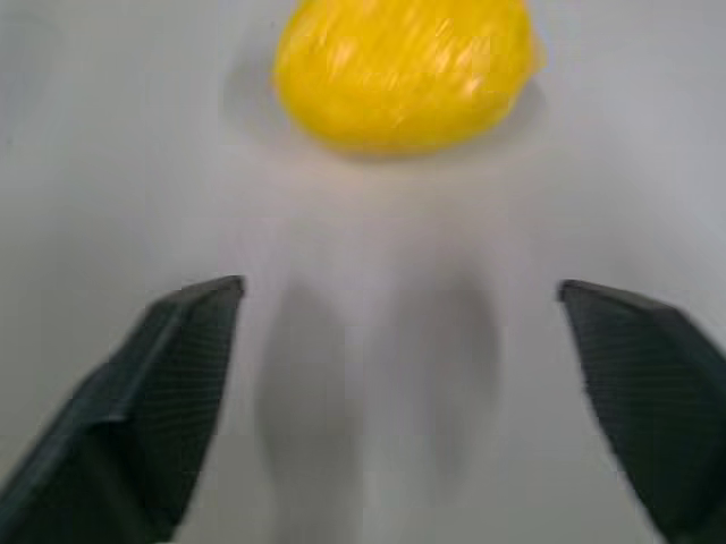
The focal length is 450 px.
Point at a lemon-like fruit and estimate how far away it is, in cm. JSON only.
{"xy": [379, 76], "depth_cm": 11.1}
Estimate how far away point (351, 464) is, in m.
0.102
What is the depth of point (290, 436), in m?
0.104
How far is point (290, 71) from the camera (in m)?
0.117
